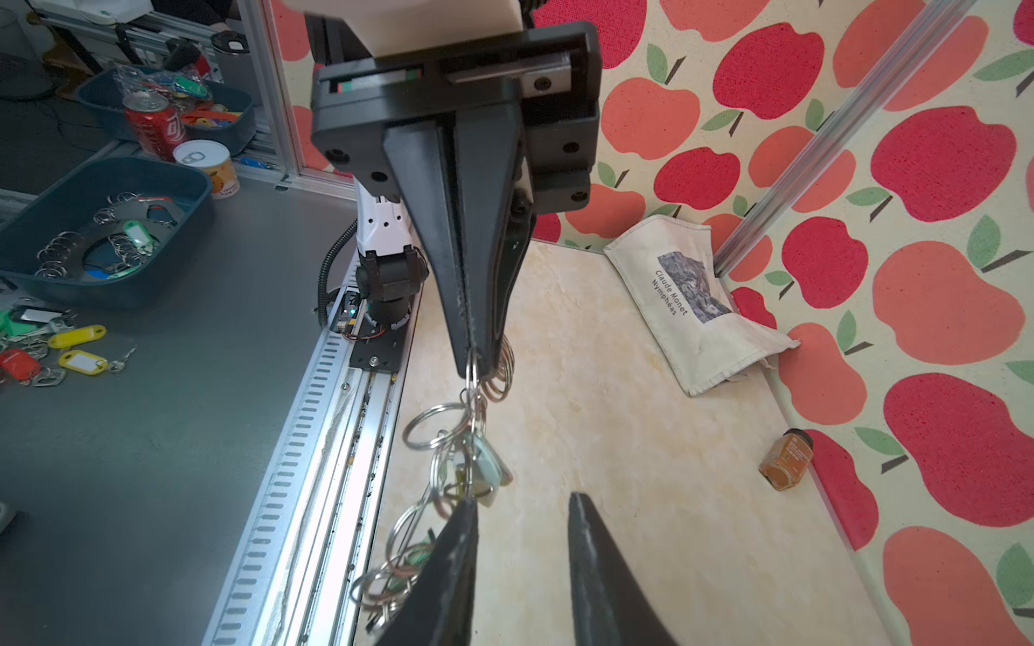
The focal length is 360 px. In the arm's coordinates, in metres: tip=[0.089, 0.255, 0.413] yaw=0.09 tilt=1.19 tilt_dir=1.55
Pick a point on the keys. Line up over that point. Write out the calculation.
Keys: at (488, 469)
Spot straight below the gripper: (416, 611)
Offset right in the picture ~ -0.002 m
Offset up in the picture ~ 0.020 m
Picture right, in the arm's axes = (cos(yaw), sin(yaw)) = (cos(0.09), sin(0.09)) = (0.996, 0.090)
Picture up, in the arm's axes = (-sin(yaw), cos(yaw)) = (-0.090, 0.996)
Move = offset right * picture right + offset up * picture up = -0.002 * (0.996, 0.090) + 0.020 * (-0.090, 0.996) = (-0.004, 0.020) m
Target = tip + move = (0.089, 0.255) + (-0.004, 0.020) = (0.085, 0.275) m
Distance to move = sqrt((-0.004)**2 + 0.020**2) = 0.02040 m
Lined up before the move (within 0.02 m)? 0.02040 >= 0.02, so no
